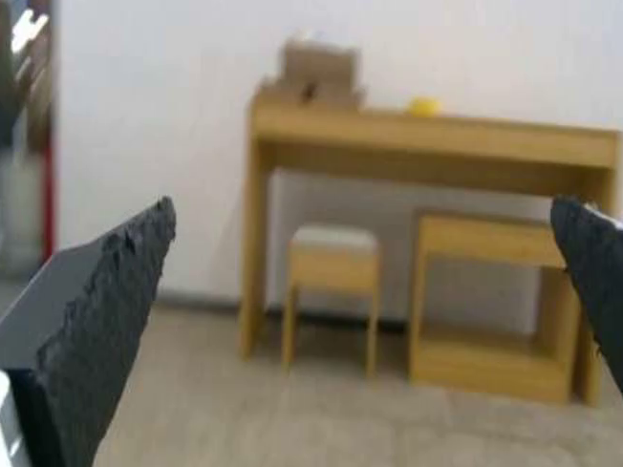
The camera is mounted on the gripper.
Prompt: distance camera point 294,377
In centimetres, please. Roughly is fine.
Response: 176 centimetres

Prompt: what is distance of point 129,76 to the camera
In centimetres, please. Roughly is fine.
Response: 224 centimetres

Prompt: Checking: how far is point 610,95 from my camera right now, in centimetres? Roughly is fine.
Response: 202 centimetres

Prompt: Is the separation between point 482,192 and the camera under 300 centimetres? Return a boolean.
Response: True

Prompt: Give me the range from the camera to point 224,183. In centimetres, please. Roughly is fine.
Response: 223 centimetres

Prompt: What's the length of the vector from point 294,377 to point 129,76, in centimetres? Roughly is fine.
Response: 135 centimetres

